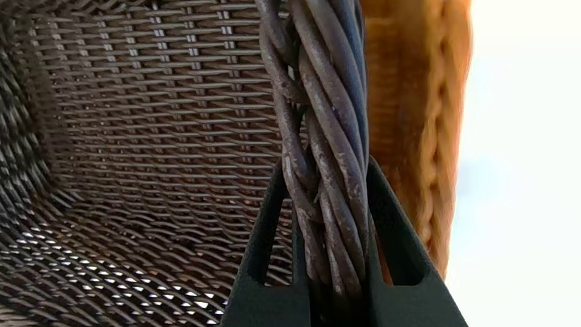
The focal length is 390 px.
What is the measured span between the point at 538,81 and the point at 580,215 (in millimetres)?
88

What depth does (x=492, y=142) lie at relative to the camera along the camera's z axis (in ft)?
0.844

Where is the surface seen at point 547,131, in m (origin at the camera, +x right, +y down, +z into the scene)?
(0.158, -0.020, 0.242)

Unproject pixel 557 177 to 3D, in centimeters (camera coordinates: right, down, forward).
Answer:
(16.7, 0.9, 24.6)

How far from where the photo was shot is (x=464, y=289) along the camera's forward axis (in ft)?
0.942

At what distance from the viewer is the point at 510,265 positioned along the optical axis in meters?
0.269

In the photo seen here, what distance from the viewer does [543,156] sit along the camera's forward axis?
247 millimetres

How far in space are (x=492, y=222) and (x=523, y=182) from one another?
3.3 centimetres

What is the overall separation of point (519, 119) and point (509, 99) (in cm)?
1.4

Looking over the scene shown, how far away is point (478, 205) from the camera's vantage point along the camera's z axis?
0.885ft

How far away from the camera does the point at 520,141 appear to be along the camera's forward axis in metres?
0.250

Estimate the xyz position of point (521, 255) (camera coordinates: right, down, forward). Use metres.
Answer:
(0.157, 0.063, 0.265)

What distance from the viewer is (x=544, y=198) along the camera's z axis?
0.251m

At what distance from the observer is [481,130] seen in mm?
259

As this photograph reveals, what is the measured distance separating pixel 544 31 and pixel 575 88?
3.8 centimetres

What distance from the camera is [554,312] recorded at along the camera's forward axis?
0.869ft

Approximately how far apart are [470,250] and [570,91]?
12.0cm

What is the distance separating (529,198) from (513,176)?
0.018m
